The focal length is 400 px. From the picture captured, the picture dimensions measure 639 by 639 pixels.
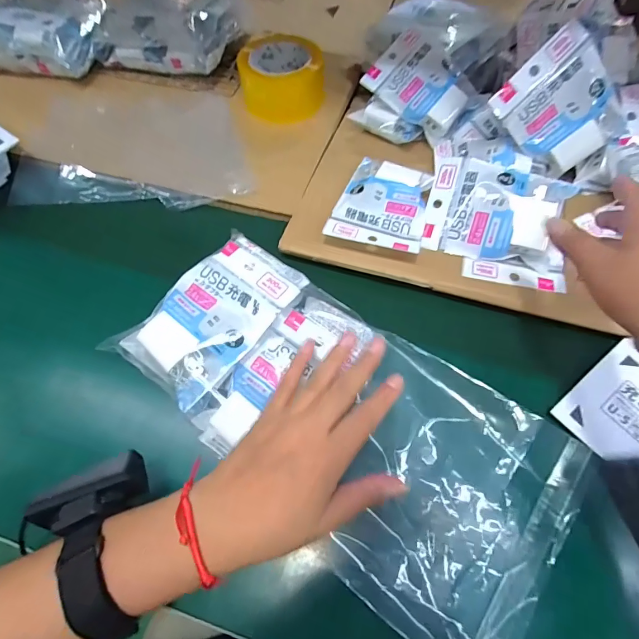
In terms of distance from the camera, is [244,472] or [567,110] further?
[567,110]

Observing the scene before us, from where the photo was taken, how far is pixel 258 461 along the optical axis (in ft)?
0.830

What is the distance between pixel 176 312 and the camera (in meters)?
0.332

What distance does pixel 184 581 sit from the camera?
0.792 feet

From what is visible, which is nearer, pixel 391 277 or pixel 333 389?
pixel 333 389

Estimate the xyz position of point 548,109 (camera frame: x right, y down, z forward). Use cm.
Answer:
(23.8, -21.8, 41.2)

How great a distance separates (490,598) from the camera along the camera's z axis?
0.284 m

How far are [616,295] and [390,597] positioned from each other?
0.829 ft

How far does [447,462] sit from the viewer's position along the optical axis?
0.321m

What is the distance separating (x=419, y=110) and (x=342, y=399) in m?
0.384

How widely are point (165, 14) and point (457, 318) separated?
1.758 ft

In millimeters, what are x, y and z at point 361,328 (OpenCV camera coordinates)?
(38, 8, 358)

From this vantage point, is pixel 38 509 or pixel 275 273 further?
pixel 275 273

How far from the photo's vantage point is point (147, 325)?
32.8 cm

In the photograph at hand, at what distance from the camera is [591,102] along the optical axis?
40.4 centimetres

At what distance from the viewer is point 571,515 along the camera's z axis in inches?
12.00

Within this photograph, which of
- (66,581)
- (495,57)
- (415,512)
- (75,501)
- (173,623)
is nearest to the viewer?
(66,581)

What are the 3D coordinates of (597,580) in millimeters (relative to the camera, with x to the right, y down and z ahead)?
(198, 186, 282)

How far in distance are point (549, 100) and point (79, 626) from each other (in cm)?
57.0

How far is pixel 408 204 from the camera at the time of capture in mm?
414

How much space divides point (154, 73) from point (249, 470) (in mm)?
587

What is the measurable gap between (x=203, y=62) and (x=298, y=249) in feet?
1.076

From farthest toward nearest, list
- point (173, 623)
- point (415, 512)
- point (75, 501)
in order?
point (173, 623), point (415, 512), point (75, 501)
